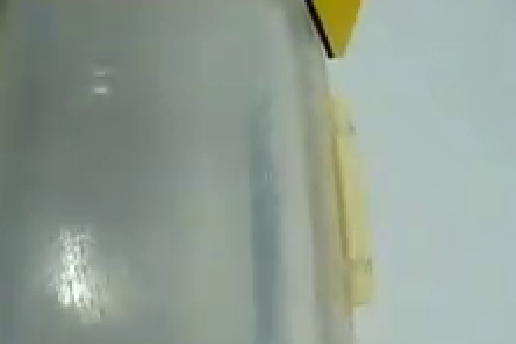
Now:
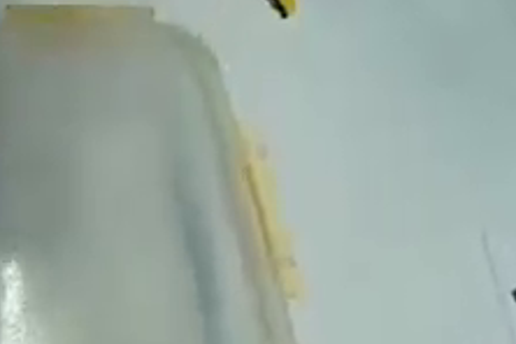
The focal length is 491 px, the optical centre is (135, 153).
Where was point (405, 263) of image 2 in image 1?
[500, 148]
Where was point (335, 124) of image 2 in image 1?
[441, 12]
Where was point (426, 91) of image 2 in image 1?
out of view
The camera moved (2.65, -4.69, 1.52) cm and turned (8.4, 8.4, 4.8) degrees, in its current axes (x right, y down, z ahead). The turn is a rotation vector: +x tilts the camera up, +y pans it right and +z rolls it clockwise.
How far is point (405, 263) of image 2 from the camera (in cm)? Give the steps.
Same point in image 1: (500, 148)
Lens distortion: too large to triangulate
Depth ≈ 24.6 cm
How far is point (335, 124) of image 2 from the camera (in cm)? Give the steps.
Same point in image 1: (441, 12)
Lens distortion: too large to triangulate
Depth ≈ 29.0 cm
